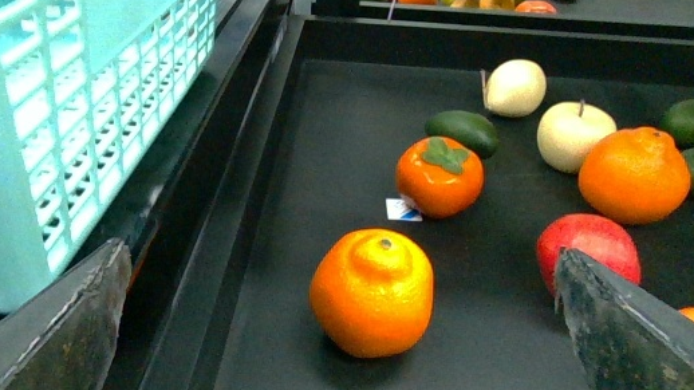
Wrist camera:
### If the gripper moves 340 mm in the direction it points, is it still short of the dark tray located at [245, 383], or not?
no

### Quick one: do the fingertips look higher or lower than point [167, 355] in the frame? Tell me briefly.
The fingertips are higher in the frame.

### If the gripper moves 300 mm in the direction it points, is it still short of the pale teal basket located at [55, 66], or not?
no

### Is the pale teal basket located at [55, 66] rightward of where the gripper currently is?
no

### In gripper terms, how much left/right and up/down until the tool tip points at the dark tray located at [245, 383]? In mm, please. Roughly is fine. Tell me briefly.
Jog 46 mm to the left and 295 mm down.

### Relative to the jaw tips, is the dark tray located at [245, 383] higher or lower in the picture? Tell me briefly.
The dark tray located at [245, 383] is lower in the picture.

